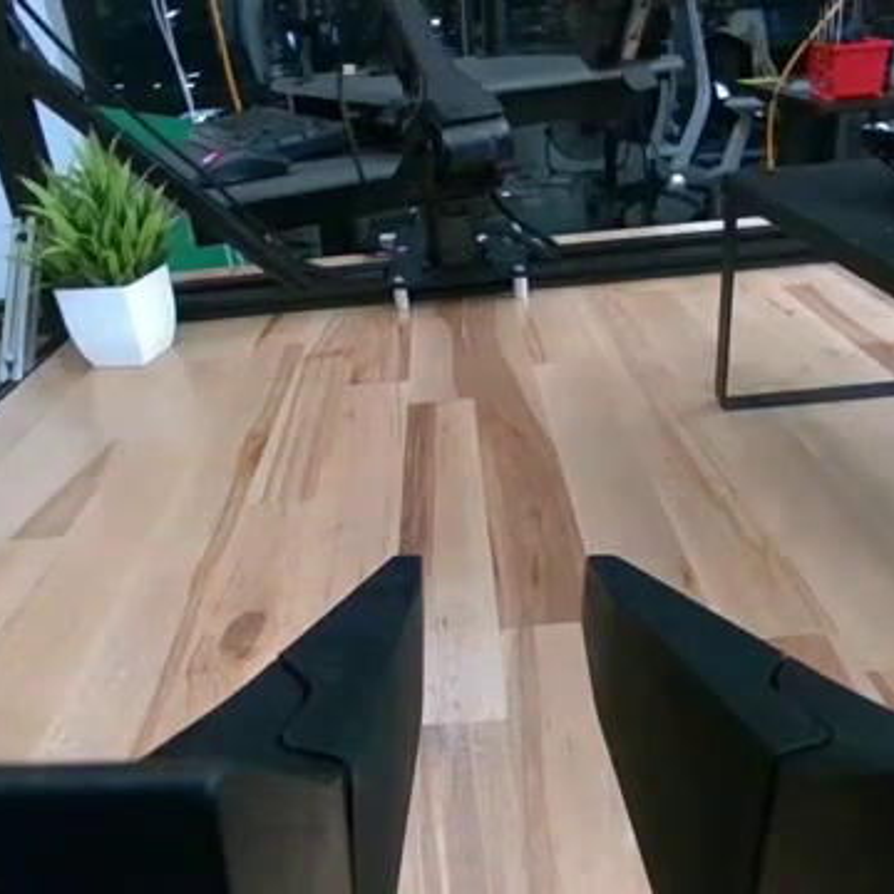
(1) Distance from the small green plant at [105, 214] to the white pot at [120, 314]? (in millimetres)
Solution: A string stretched from the white pot at [120, 314] to the small green plant at [105, 214] would measure 74 millimetres.
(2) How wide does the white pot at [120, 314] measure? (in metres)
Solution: The breadth of the white pot at [120, 314] is about 0.080 metres.
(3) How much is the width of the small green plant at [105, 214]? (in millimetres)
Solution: Width-wise, the small green plant at [105, 214] comes in at 98 millimetres.
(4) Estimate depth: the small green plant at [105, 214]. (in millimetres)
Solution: From where the picture was taken, the small green plant at [105, 214] is about 582 millimetres away.
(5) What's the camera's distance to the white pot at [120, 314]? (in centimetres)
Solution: The white pot at [120, 314] has a depth from the camera of 61.6 centimetres.
